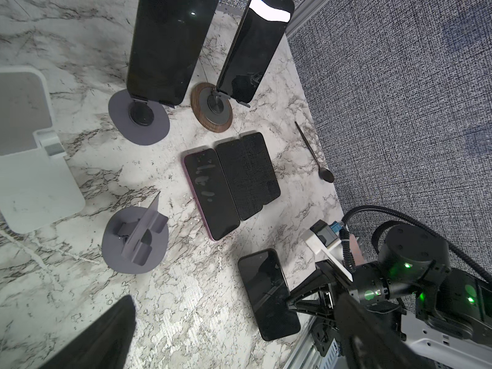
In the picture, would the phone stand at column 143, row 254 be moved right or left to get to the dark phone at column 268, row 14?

right

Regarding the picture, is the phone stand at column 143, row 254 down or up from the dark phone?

down

